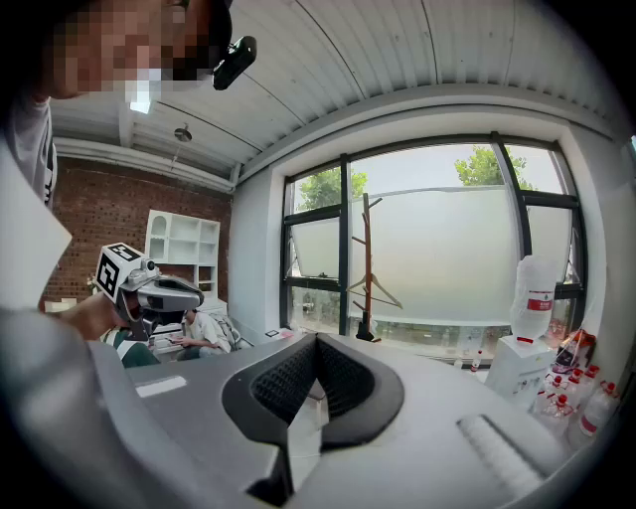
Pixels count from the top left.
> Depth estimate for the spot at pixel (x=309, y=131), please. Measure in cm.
About 137.2 cm
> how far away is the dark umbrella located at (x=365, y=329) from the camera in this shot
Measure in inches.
About 30.8 in
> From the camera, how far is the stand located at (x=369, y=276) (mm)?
About 828 mm
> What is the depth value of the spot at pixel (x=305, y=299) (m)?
About 2.003 m
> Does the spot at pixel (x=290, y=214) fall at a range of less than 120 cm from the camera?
No
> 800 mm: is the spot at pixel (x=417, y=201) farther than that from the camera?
Yes
